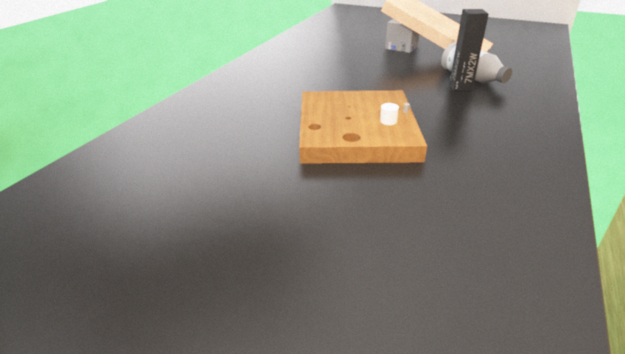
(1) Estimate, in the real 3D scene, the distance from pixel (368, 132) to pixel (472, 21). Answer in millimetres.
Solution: approximately 312 millimeters
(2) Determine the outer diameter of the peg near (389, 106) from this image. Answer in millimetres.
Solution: approximately 26 millimeters
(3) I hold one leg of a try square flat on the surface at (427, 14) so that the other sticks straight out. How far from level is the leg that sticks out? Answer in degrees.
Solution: approximately 68°
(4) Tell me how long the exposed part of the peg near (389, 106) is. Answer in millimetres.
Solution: approximately 24 millimeters
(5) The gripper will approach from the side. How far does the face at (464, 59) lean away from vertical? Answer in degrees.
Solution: approximately 0°
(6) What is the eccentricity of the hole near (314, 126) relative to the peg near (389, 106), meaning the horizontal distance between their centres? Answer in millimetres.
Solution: approximately 118 millimeters
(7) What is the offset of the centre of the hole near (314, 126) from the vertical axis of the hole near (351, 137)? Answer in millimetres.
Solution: approximately 64 millimeters
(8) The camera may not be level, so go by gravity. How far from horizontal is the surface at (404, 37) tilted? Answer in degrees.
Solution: approximately 90°
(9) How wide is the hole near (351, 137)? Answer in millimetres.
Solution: approximately 27 millimeters
